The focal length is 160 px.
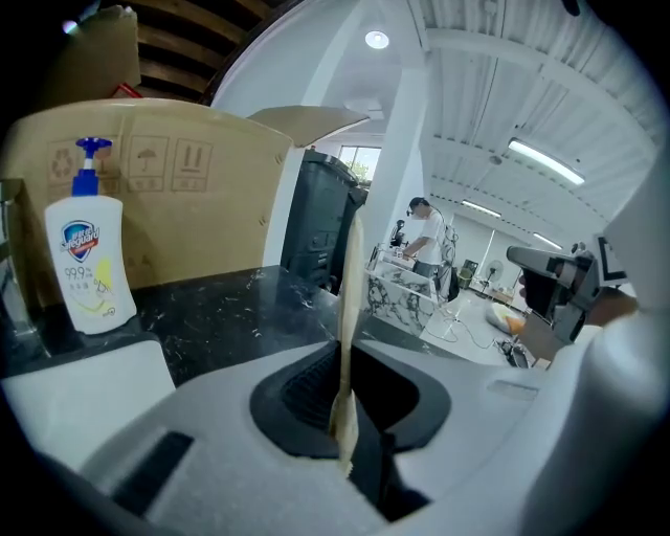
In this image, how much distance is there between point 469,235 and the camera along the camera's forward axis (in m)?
4.44

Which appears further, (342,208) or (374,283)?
(342,208)

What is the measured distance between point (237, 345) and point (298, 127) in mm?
457

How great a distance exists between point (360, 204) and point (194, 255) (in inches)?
55.13

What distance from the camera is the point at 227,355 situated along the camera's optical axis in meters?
0.14

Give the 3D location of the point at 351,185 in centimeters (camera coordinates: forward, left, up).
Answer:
(108.9, -9.2, 59.2)

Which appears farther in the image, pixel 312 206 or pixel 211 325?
pixel 312 206

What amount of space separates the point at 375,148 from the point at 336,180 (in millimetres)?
6274

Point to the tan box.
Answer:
[349,305]

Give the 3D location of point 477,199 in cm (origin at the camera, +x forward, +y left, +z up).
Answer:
(322.4, -371.2, 178.0)

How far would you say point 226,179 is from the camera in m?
0.19

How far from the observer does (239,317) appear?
0.635 ft

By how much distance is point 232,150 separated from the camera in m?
0.17

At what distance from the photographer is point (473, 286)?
4.67m

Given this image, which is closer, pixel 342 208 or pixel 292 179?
pixel 292 179

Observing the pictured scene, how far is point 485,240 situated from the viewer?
418.2 cm

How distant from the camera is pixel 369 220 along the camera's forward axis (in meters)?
1.21

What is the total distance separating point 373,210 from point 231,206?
1108mm
